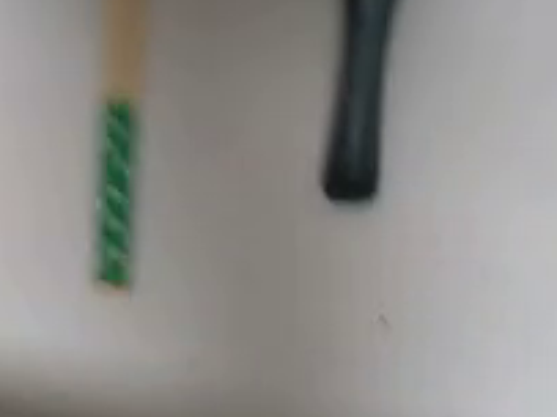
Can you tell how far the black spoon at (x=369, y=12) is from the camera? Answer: It's about 34.9cm away.
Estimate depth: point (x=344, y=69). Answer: It's roughly 35.5cm from the lens.
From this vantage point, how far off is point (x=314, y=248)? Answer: 35.4cm or so.
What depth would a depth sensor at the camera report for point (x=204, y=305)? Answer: It's about 35.1cm away.
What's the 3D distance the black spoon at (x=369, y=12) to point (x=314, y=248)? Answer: My estimate is 9.1cm.
